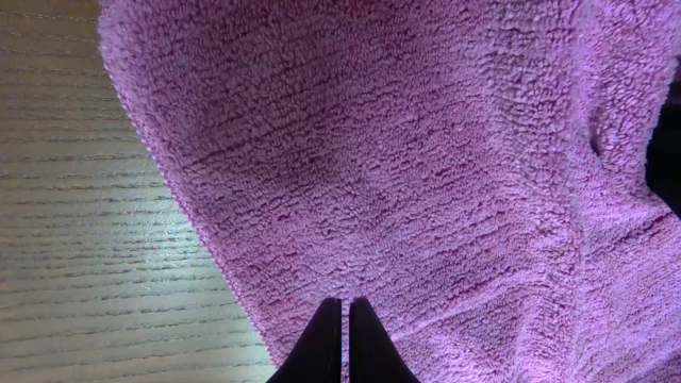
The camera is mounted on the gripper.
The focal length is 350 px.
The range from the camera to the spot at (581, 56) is 131 mm.
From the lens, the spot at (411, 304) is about 156 mm away.
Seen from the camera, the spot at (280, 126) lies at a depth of 115 mm.
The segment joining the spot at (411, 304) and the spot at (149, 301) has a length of 107 mm.
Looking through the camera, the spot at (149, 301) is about 128 mm away.
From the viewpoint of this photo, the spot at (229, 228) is 123 mm away.
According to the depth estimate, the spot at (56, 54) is 97 mm from the camera.
